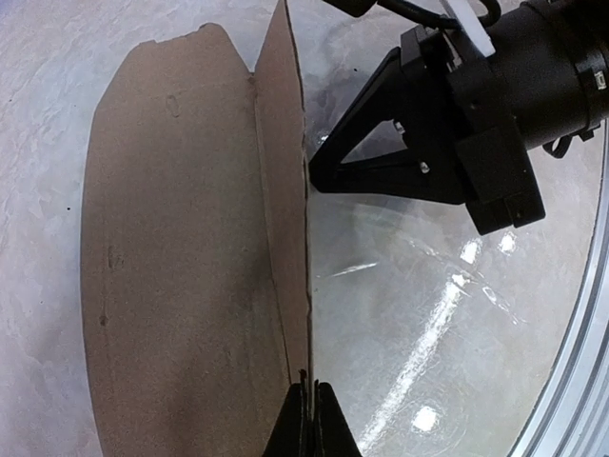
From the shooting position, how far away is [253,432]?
0.515ft

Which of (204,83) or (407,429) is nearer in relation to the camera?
(407,429)

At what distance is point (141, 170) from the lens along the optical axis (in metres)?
0.193

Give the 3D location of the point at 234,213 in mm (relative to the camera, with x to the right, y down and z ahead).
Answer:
(-40, -9, 186)

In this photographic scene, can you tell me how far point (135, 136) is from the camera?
199 millimetres

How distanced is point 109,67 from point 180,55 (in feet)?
0.212

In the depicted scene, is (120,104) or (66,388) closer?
(66,388)

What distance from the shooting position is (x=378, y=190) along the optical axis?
155 mm

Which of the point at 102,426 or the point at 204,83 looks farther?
the point at 204,83

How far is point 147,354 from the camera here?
16.6 cm

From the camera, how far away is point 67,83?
0.216m

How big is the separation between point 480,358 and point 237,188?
0.174 metres

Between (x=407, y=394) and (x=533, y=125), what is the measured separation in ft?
0.482

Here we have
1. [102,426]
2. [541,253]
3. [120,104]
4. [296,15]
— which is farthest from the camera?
[296,15]

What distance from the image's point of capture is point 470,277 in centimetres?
18.0

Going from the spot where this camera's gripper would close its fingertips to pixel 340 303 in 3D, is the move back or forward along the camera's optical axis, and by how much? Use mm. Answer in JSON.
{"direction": "forward", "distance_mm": 82}

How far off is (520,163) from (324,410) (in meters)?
0.090

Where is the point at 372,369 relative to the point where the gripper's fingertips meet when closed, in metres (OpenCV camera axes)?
(0.035, 0.025, 0.074)

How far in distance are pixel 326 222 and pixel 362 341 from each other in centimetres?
6.8

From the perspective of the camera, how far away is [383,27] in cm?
22.8

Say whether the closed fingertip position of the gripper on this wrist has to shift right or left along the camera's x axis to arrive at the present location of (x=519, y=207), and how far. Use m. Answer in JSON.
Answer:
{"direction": "right", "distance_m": 0.071}

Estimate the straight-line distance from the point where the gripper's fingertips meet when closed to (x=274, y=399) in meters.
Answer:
0.080

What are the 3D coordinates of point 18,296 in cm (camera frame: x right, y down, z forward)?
(-20.3, 4.8, 17.4)

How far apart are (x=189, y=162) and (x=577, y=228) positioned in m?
0.270

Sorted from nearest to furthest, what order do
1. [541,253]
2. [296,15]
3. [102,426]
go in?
1. [102,426]
2. [541,253]
3. [296,15]

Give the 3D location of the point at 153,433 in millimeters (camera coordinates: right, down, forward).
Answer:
(-87, 117, 155)

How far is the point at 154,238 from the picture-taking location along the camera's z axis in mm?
182
